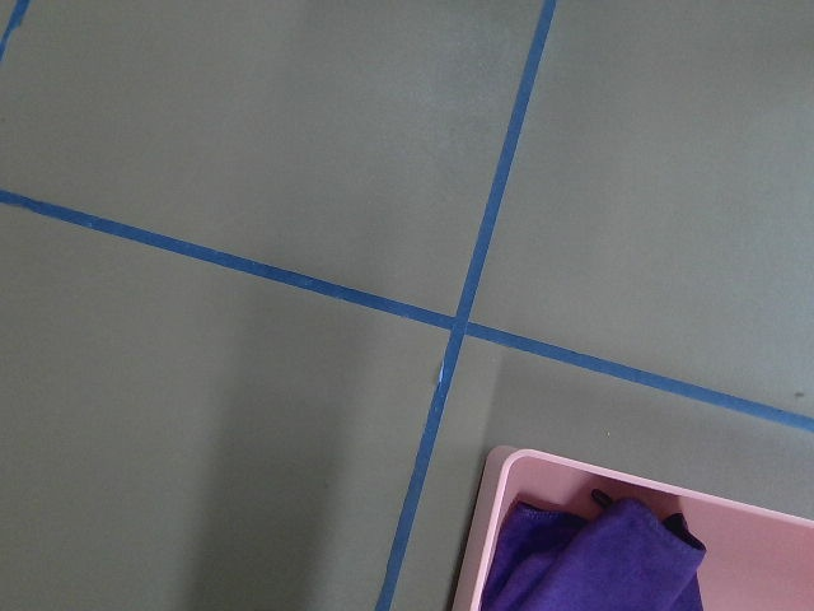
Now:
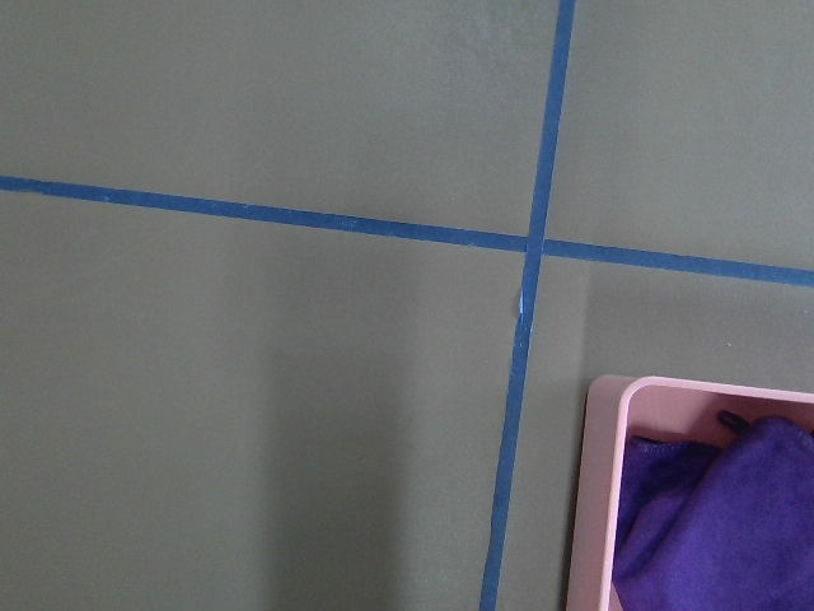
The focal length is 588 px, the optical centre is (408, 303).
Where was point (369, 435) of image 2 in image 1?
[291, 472]
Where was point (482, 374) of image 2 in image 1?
[399, 430]
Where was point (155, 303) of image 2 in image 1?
[117, 325]
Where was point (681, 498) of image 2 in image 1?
[549, 559]
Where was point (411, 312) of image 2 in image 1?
[346, 367]
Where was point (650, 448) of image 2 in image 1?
[531, 514]
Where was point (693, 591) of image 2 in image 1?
out of view
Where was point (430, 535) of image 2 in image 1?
[331, 570]
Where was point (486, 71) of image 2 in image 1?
[440, 175]
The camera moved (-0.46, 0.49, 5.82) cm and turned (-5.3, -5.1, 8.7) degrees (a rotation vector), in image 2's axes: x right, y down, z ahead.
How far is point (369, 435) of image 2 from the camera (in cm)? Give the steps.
In image 1: (291, 472)
Lens distortion: small
With the camera's turn undone = (291, 472) rotated by (5.3, 5.1, -8.7) degrees = (368, 424)
Disparity in y = 424 − 435 = -11 px
Pixels from centre = 424 − 303 = 121 px
Depth = (focal length × move down − pixels from centre × move ahead) / disparity = (588 × 0.49 − 121 × 5.82) / (-11) = (288.12 − 704.22) / (-11) = -416.1 / (-11) = 37.8 cm
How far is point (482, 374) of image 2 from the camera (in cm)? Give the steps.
In image 1: (399, 430)
Lens distortion: small
With the camera's turn undone = (399, 430) rotated by (5.3, 5.1, -8.7) degrees = (466, 371)
Disparity in x = 466 − 482 = -16 px
Pixels from centre = 466 − 408 = 58 px
Depth = (focal length × move right − pixels from centre × move ahead) / disparity = (588 × (-0.46) − 58 × 5.82) / (-16) = (-270.48 − 337.56) / (-16) = -608.04 / (-16) = 38.0 cm
